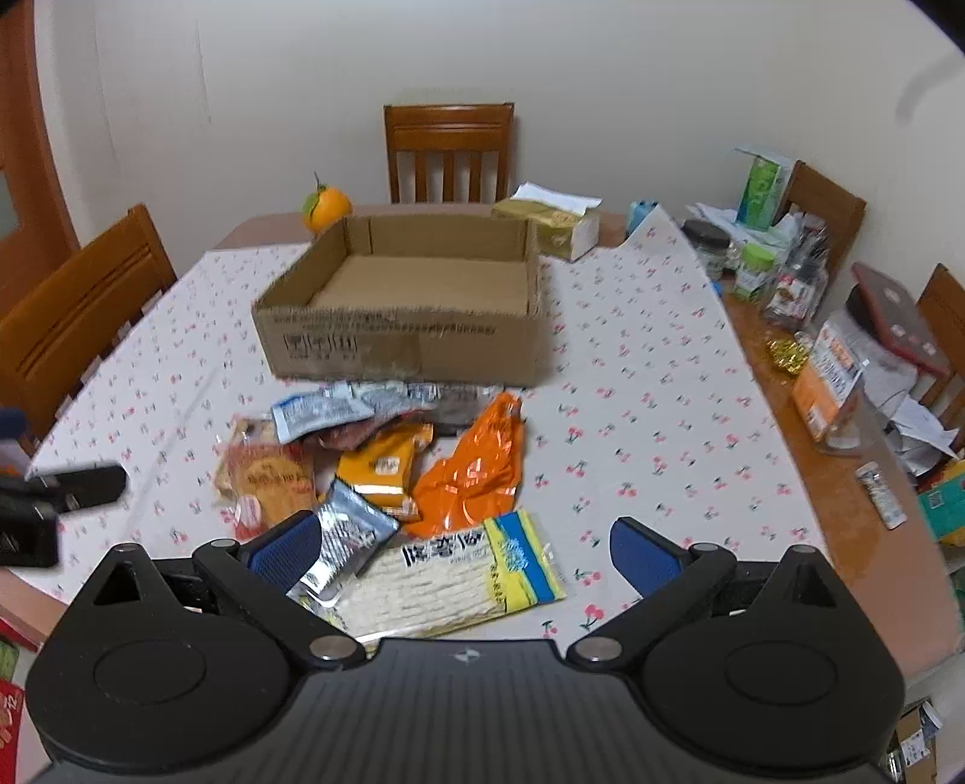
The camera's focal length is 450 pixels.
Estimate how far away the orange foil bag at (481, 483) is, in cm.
32.9
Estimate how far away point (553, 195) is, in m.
0.620
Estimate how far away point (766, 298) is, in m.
0.494
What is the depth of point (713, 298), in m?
0.475
